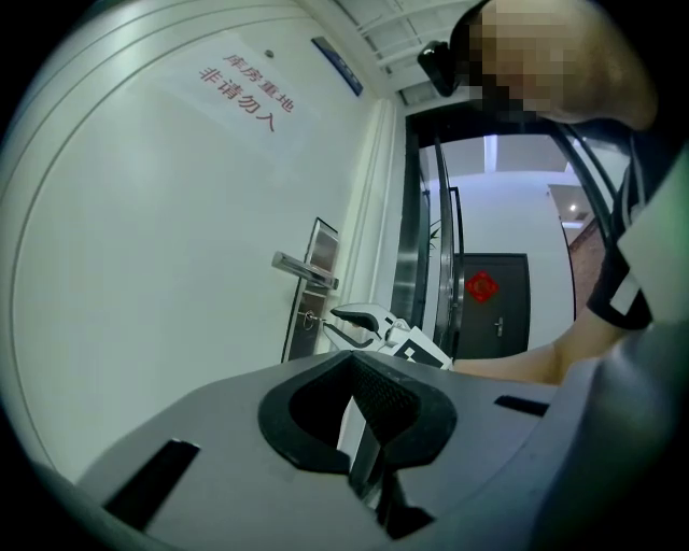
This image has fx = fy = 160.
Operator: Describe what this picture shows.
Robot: A fisheye view from a gripper shows another white gripper held near the lock of a white door with red Chinese writing on it, with a person leaning in at the right and a dark door in the background.
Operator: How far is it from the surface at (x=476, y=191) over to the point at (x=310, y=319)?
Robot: Straight line: 4.66 m.
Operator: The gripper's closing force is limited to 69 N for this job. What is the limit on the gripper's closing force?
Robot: 69 N
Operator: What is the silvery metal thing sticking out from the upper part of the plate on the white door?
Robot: It is a door handle.
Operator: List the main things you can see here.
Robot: A white door with a metal handle, a paper sign, gripper jaws, a person, and a dark door with a red decoration.
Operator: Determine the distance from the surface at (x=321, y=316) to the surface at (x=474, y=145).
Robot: I'd say 4.79 m.
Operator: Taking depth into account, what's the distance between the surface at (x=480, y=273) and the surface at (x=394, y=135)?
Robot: I'd say 3.25 m.
